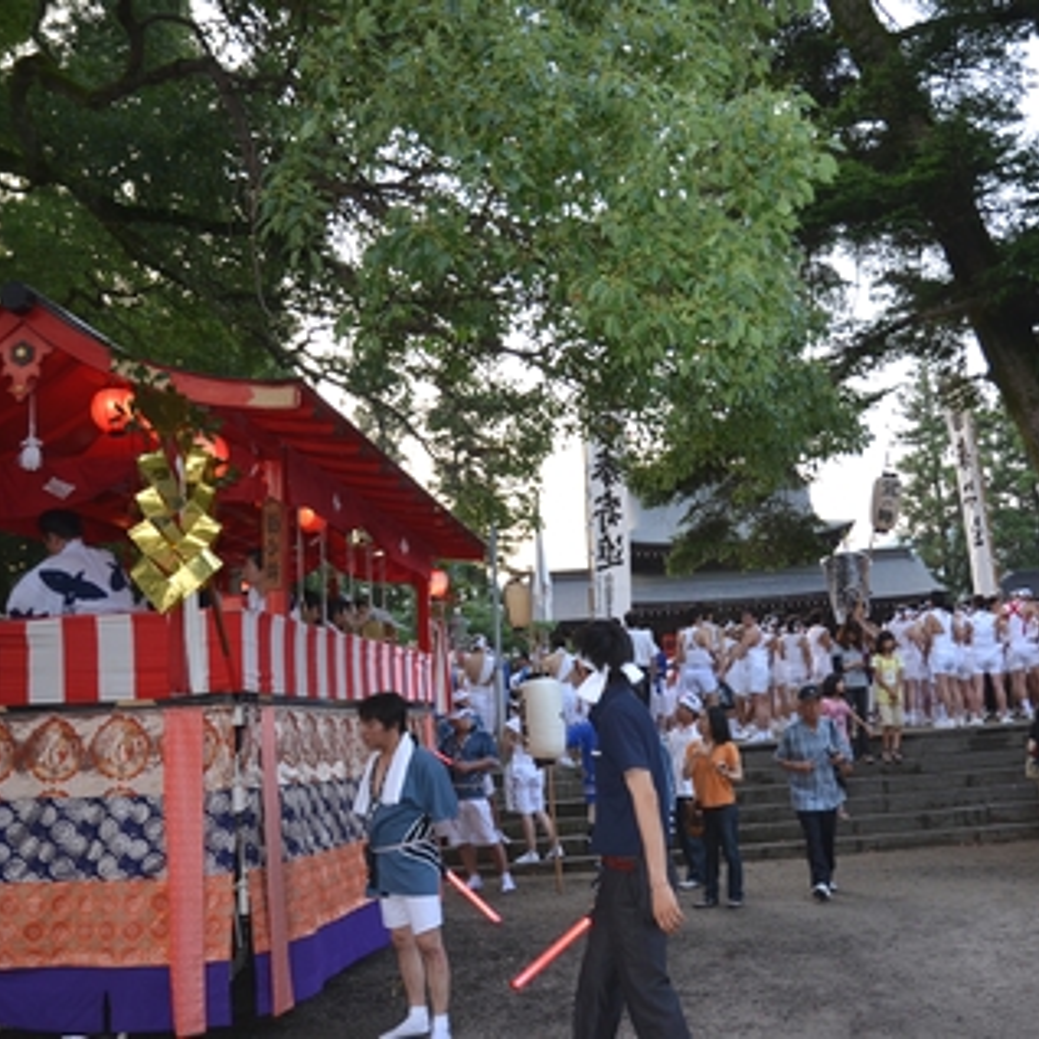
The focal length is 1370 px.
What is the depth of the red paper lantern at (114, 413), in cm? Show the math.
Edge pixels: (112, 386), (112, 434)
Real size ≈ 25.9 cm
Apparent size = 434 - 386 = 48 px
Distance = focal length × real size / apparent size = 1370 × 25.9 / 48 = 739.2 cm
